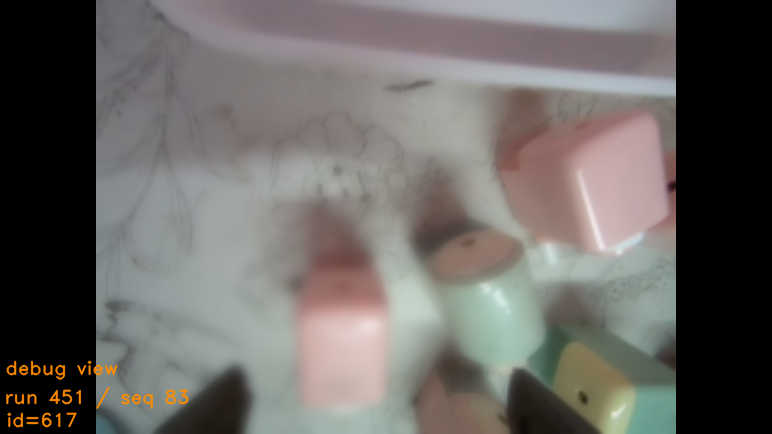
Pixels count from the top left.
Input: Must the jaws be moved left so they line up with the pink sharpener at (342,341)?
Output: yep
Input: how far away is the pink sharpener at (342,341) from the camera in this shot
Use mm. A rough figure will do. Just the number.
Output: 148
